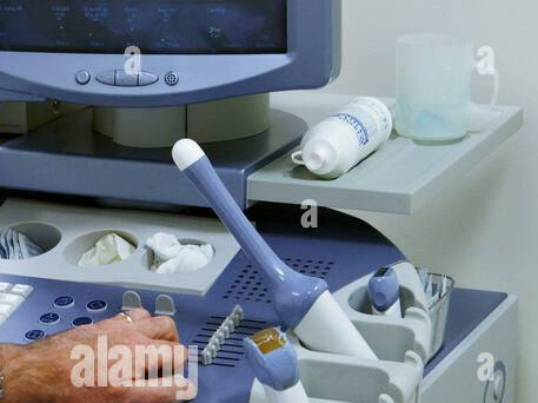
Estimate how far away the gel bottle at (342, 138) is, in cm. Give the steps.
Opposite edges: (297, 166), (385, 103)
True span ≈ 11.5 cm
Span in the image = √((385 - 297)² + (166 - 103)²) = 108 px
Focal length ≈ 1790 px
Depth = focal length × true span / span in the image = 1790 × 11.5 / 108 = 190.6 cm
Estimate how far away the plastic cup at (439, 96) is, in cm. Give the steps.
Opposite edges: (434, 34), (434, 145)
True span ≈ 12.6 cm
Span in the image = 145 - 34 = 111 px
Depth = focal length × true span / span in the image = 1790 × 12.6 / 111 = 203.2 cm
